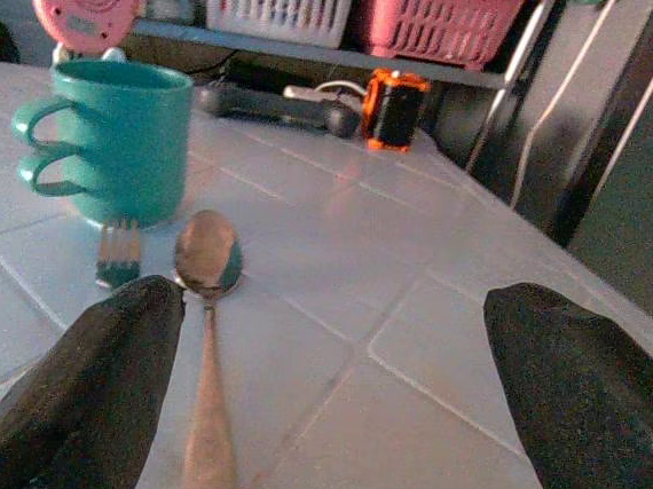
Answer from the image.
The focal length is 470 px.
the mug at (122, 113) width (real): 9.2 centimeters.
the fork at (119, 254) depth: 27.0 centimeters.
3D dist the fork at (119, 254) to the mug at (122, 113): 7.9 centimeters.
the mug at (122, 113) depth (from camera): 25.3 centimeters.
